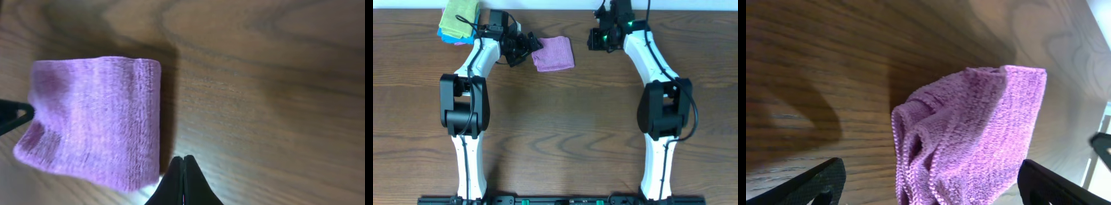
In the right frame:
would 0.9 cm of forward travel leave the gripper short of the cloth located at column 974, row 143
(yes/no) yes
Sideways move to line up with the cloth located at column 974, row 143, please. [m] Laterally, the cloth located at column 974, row 143 lies away from the gripper tips by 0.028 m right.
